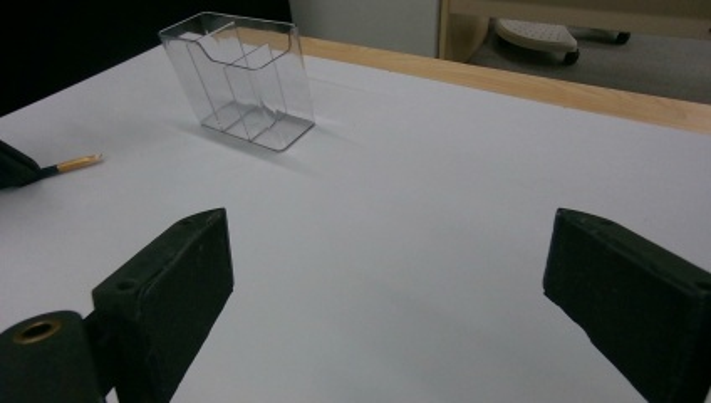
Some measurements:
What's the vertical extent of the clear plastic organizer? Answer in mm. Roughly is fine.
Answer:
approximately 97 mm
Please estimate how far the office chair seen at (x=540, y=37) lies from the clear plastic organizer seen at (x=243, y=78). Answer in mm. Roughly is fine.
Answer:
approximately 1690 mm
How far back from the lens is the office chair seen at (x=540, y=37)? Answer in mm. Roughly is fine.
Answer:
approximately 1591 mm
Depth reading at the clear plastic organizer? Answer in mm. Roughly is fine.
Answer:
approximately 307 mm
